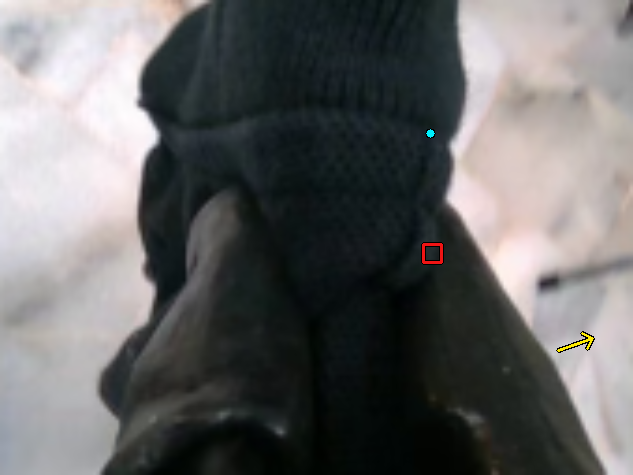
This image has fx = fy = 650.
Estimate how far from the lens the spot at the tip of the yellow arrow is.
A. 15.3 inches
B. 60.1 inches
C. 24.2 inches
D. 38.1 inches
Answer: D
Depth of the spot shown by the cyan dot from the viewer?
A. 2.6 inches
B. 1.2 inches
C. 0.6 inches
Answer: A
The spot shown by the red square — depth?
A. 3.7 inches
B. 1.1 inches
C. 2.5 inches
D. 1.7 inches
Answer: C
